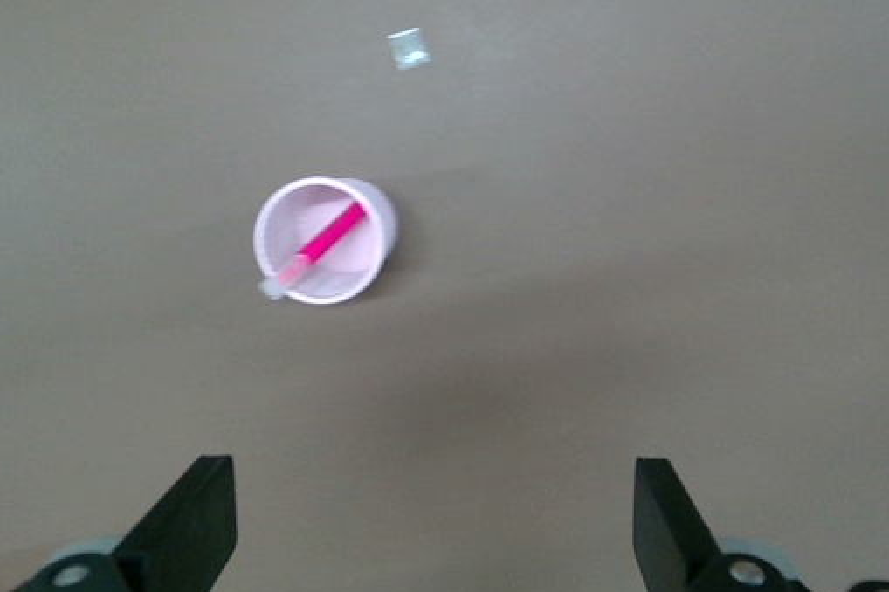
Question: Give the two-axis move, ignoring depth, that centers the gripper on the small pale scrap seen at (x=407, y=44).
[1] right by 49 millimeters, then up by 167 millimeters [2] left by 49 millimeters, then up by 167 millimeters [3] left by 49 millimeters, then down by 167 millimeters [4] right by 49 millimeters, then down by 167 millimeters
Answer: 2

Question: How much reach is still needed along the approach axis to get level with the small pale scrap seen at (x=407, y=44)?
[1] 397 millimeters [2] 558 millimeters
Answer: 1

